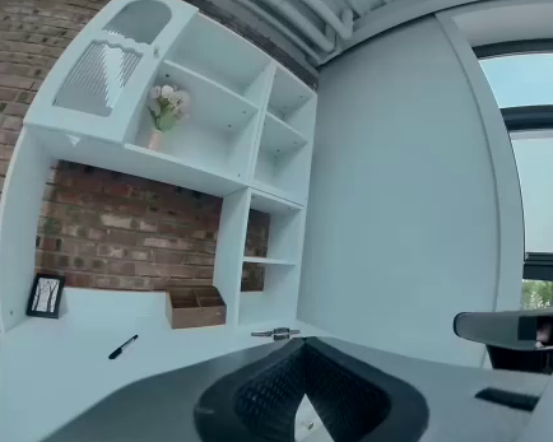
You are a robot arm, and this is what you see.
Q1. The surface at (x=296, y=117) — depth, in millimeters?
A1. 1034 millimeters

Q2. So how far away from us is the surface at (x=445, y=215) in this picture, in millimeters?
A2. 652 millimeters

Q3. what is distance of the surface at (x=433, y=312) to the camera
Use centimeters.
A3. 59 centimeters

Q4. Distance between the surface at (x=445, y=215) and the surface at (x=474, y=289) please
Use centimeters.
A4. 34 centimeters

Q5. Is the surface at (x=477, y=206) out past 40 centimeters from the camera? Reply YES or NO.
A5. YES

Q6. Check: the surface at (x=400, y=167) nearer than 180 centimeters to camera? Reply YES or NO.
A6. YES

